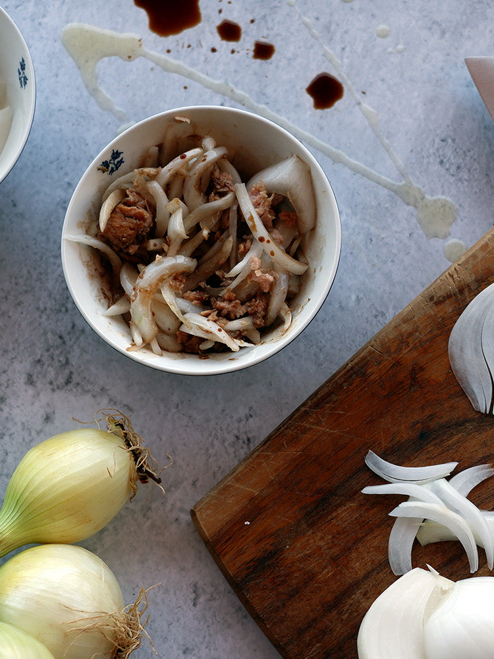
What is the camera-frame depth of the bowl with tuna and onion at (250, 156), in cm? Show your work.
Edge pixels: (59, 245), (340, 245)
Physical size parallel to the image plane: about 11.7 cm
Size in the image = 340 - 59 = 281 px
Focal length: about 1420 px
Distance = focal length * physical size / size in the image = 1420 * 11.7 / 281 = 59.1 cm
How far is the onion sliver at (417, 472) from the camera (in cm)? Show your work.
Edge pixels: (365, 458), (453, 470)
Physical size parallel to the image plane: about 3.8 cm
Size in the image = sqrt((453 - 365)^2 + (470 - 458)^2) = 89 px
Distance = focal length * physical size / size in the image = 1420 * 3.8 / 89 = 60.6 cm
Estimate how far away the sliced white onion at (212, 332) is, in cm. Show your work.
Edge pixels: (182, 319), (250, 346)
Physical size parallel to the image plane: about 3.0 cm
Size in the image = sqrt((250 - 182)^2 + (346 - 319)^2) = 73 px
Distance = focal length * physical size / size in the image = 1420 * 3.0 / 73 = 58.4 cm
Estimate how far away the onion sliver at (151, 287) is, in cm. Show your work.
Edge pixels: (190, 257), (142, 342)
Physical size parallel to the image plane: about 4.0 cm
Size in the image = sqrt((190 - 142)^2 + (342 - 257)^2) = 98 px
Distance = focal length * physical size / size in the image = 1420 * 4.0 / 98 = 58.0 cm
